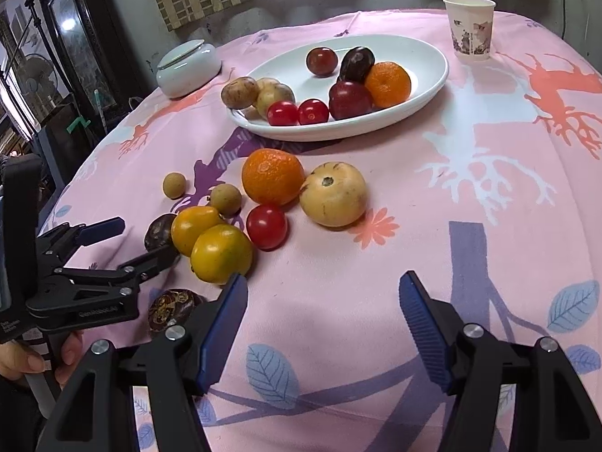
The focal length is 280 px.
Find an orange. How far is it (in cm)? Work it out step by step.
Location: (272, 174)
Edge pixels: (270, 204), (275, 149)
Apparent span = sqrt((275 - 270)^2 + (204 - 149)^2) = 55 px
Actual span: about 4.0 cm
Depth = focal length * actual span / apparent span = 280 * 4.0 / 55 = 20.4 cm
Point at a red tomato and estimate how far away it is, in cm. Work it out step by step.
Location: (266, 223)
Edge pixels: (266, 204), (266, 250)
Apparent span = 250 - 204 = 46 px
Actual span: about 3.1 cm
Depth = focal length * actual span / apparent span = 280 * 3.1 / 46 = 18.9 cm
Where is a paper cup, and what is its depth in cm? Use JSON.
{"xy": [470, 14], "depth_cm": 24.9}
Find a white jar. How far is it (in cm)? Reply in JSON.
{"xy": [191, 63], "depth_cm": 42.9}
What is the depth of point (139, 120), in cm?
45.3
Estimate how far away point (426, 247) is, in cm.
16.2
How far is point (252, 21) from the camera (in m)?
0.961
